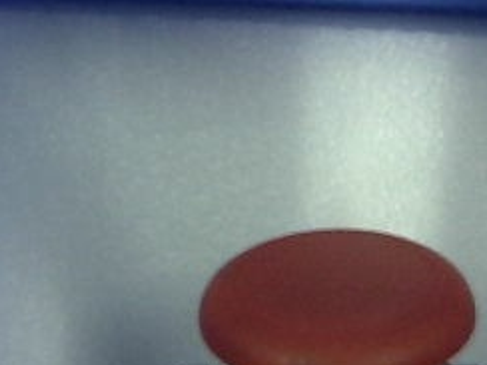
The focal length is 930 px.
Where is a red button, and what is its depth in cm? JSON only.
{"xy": [328, 318], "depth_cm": 13.4}
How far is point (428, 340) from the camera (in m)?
0.131
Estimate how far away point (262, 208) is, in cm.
18.2
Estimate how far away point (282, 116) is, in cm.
17.7
